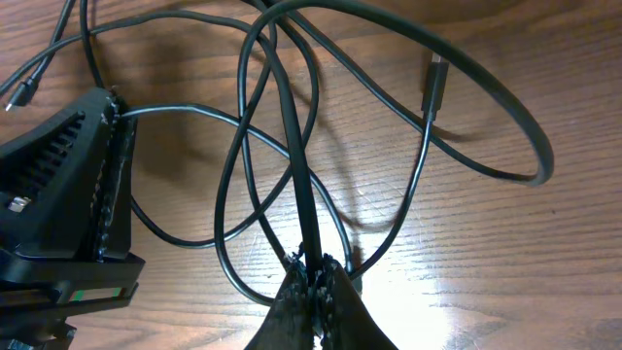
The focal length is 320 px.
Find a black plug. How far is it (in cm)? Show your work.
Location: (439, 64)
Edges: (429, 117), (439, 56)
Size in the image = √((439 - 429)² + (117 - 56)²) = 62 px
Actual size ≈ 3.7 cm
Distance = focal length · actual size / size in the image = 320 · 3.7 / 62 = 19.1 cm
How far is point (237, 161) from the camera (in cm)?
23.0
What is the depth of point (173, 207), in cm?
24.9
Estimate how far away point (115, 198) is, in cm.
15.6
